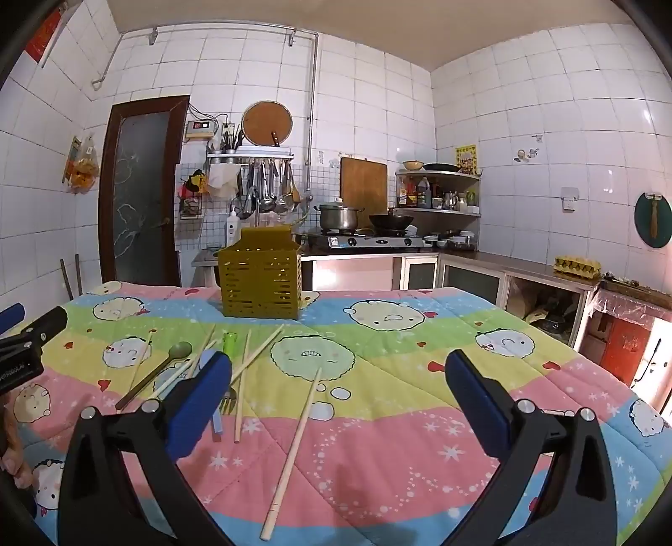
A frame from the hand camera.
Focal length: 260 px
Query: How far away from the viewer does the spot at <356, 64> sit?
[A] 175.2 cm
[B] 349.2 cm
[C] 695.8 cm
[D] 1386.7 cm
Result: A
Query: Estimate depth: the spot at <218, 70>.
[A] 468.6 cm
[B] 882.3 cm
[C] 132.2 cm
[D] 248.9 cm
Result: C
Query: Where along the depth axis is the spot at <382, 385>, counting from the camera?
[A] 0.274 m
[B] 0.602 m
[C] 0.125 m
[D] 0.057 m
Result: A
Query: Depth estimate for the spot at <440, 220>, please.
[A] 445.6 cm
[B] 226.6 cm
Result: B
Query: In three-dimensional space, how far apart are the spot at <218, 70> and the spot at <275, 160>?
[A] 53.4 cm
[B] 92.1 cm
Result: B
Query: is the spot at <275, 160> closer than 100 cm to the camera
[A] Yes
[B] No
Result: B
